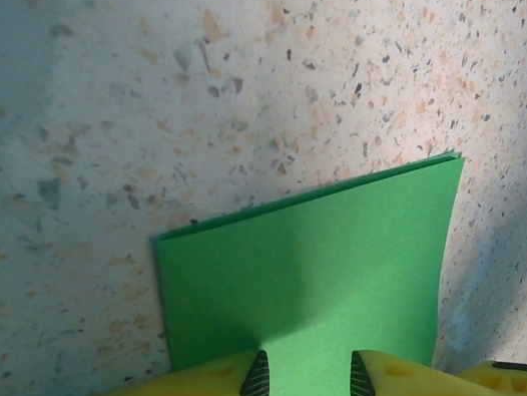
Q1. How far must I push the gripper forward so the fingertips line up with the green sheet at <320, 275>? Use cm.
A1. Close to 1.3 centimetres.

